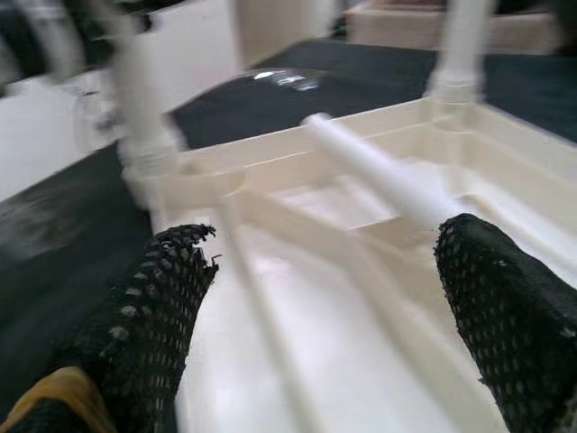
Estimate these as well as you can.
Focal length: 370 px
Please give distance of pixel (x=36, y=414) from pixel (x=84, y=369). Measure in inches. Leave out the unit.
0.3

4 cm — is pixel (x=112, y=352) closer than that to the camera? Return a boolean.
false

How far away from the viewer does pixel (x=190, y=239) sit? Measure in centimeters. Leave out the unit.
8.6

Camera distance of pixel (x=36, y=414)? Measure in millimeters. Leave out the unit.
52

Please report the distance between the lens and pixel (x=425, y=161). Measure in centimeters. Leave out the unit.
35.7

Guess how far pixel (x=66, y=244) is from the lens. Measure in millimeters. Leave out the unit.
313

